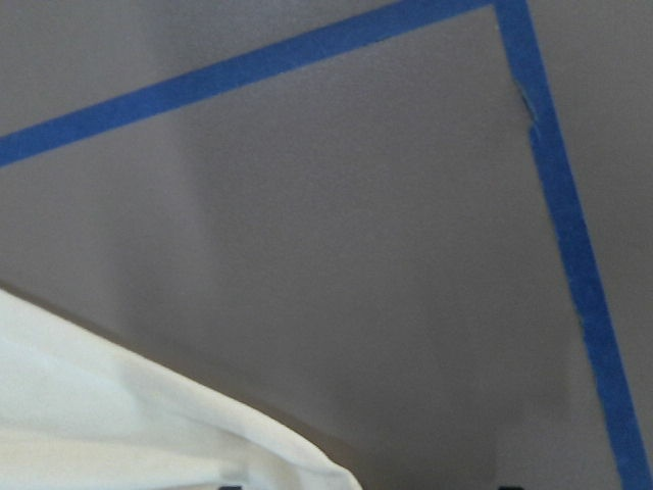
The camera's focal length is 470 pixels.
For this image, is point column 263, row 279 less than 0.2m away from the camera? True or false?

true

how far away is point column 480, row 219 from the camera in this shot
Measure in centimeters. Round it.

15cm

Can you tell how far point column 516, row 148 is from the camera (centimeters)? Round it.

15cm

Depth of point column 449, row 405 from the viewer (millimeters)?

159mm

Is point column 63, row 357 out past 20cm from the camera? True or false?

false

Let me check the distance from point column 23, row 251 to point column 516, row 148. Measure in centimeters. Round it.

18cm

